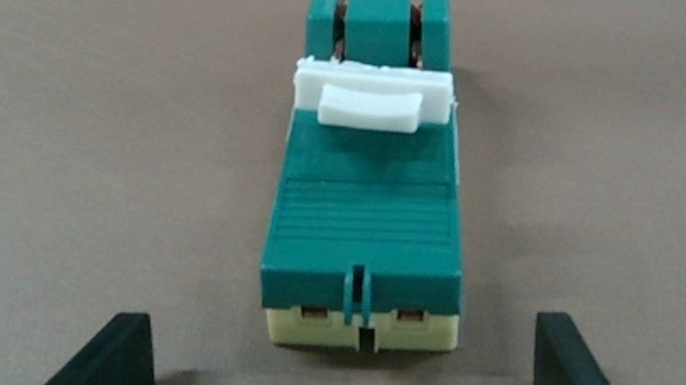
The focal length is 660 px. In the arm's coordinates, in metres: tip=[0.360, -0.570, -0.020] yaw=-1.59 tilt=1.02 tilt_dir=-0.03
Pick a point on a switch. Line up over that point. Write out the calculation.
Switch: at (364, 200)
Going straight down, the gripper lands at: (344, 352)
Offset right in the picture ~ 0.006 m
Offset up in the picture ~ 0.014 m
Picture right, in the arm's axes = (cos(yaw), sin(yaw)) = (cos(-1.59), sin(-1.59)) = (-0.019, -1.000)
Picture up, in the arm's axes = (-sin(yaw), cos(yaw)) = (1.000, -0.019)
Move = offset right * picture right + offset up * picture up = 0.006 * (-0.019, -1.000) + 0.014 * (1.000, -0.019) = (0.014, -0.006) m
New position = tip + move = (0.360, -0.570) + (0.014, -0.006) = (0.374, -0.576) m
Length of the move = sqrt(0.014**2 + (-0.006)**2) = 0.015 m
Lined up before moving (within 0.02 m)? 0.015 < 0.02, so yes
